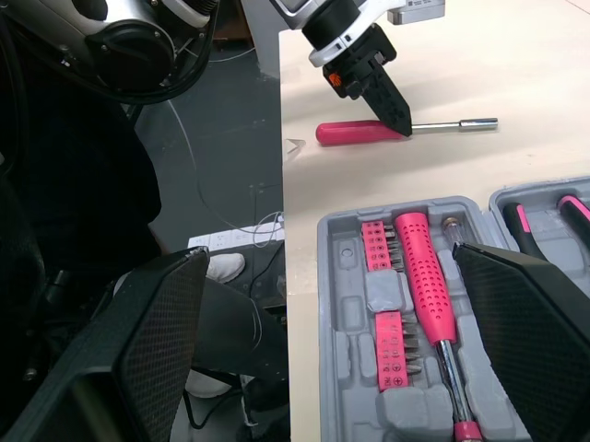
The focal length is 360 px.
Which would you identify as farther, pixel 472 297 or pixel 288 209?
pixel 288 209

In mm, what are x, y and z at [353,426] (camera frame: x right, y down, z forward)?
(31, 115, 202)

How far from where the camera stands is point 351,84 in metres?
0.317

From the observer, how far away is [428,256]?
251mm

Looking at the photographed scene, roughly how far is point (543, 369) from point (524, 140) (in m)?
0.333

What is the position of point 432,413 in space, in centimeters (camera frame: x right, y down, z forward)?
(7.2, 10.2, 19.2)

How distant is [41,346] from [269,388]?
40.6cm

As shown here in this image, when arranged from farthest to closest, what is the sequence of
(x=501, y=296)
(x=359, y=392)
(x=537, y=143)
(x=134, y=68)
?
(x=537, y=143), (x=134, y=68), (x=359, y=392), (x=501, y=296)

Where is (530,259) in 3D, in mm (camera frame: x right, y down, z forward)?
(49, 8, 76)

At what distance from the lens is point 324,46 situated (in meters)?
0.302

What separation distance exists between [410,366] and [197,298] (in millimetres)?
164

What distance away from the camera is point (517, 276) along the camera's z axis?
0.072m

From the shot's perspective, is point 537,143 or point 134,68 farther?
point 537,143

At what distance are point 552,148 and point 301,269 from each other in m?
0.248

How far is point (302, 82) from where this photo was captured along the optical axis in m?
0.505

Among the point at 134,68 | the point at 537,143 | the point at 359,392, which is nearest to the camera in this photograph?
the point at 359,392

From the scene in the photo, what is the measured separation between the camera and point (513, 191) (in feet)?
0.892

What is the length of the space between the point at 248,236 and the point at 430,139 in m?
0.925

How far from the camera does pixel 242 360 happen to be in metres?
0.469

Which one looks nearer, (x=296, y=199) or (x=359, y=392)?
(x=359, y=392)

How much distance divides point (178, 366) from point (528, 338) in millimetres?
71

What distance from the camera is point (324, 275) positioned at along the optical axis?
257 mm

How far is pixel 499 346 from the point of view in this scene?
8.0 cm
